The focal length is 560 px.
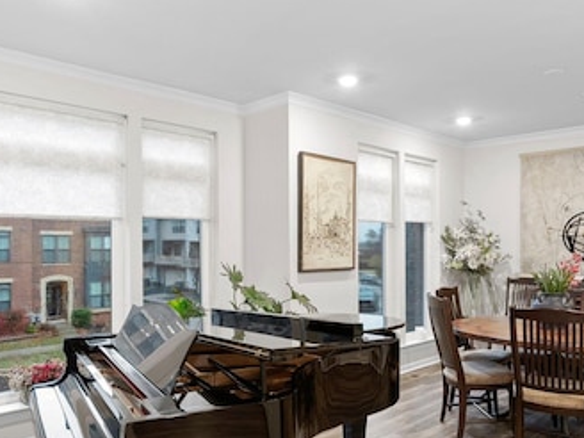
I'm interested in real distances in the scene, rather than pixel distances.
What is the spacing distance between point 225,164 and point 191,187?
15.7 inches

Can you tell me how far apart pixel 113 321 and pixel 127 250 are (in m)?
0.56

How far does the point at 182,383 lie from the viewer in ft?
7.01

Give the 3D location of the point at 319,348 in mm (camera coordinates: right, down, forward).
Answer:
(111, 542, 2318)

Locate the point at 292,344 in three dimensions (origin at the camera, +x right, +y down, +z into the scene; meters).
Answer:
(0.00, 0.54, 2.38)

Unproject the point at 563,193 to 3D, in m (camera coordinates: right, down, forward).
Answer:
(2.91, -0.26, 6.27)

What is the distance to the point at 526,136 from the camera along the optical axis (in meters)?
6.52

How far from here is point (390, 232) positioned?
6009mm

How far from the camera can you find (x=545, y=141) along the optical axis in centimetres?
641

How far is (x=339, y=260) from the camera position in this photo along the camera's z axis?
16.8ft

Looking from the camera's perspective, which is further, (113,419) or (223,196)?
(223,196)

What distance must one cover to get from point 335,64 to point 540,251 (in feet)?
12.1

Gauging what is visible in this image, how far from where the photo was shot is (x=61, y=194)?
3.87m

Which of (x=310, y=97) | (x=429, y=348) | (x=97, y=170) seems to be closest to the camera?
(x=97, y=170)

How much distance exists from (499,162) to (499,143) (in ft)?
0.74

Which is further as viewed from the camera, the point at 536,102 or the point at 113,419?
the point at 536,102

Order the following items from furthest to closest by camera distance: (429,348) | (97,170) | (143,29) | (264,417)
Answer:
1. (429,348)
2. (97,170)
3. (143,29)
4. (264,417)

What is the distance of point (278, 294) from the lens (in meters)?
4.69

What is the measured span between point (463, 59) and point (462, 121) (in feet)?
6.39

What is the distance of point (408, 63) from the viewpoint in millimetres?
4050

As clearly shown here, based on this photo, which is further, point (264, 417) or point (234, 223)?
point (234, 223)

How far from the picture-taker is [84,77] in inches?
158

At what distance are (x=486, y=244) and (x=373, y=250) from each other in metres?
1.46
